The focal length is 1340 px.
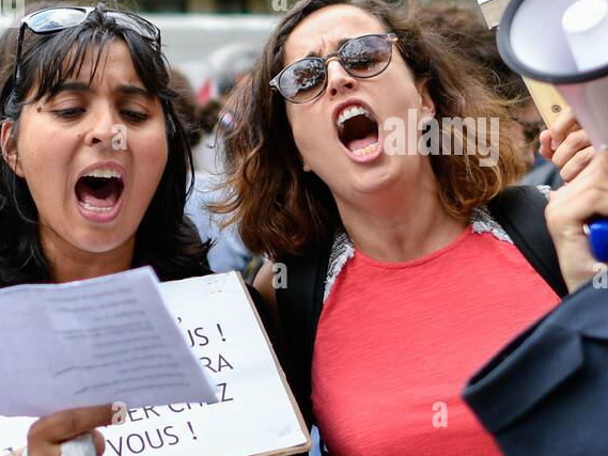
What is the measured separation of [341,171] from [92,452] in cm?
80

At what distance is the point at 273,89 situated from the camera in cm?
267

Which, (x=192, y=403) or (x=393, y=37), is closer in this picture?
(x=192, y=403)

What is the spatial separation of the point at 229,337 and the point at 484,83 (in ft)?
3.57

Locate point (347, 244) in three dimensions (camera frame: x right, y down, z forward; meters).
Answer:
(0.09, 0.03, 2.65)

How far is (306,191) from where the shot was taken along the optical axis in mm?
2708

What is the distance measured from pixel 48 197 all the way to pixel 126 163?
0.14 meters

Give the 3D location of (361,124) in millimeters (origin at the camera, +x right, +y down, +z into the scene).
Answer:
(113, -203, 2616)

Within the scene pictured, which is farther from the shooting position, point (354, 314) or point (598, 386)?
point (354, 314)

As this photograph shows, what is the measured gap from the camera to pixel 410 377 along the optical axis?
239 centimetres

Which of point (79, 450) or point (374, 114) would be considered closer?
point (79, 450)

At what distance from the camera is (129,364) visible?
179 cm

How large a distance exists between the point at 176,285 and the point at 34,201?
0.31m

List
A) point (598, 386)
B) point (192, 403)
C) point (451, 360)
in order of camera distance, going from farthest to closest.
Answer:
point (451, 360)
point (192, 403)
point (598, 386)

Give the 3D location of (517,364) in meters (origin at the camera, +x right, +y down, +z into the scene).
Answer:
(0.23, 0.15, 1.45)

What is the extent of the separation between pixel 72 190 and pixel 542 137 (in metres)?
0.85

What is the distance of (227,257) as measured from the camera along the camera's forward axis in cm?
545

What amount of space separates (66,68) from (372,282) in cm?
69

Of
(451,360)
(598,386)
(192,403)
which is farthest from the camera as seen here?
(451,360)

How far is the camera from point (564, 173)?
1.89 meters

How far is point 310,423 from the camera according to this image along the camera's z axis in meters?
2.44

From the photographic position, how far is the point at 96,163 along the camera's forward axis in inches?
92.5

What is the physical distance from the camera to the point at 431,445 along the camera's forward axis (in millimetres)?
2324
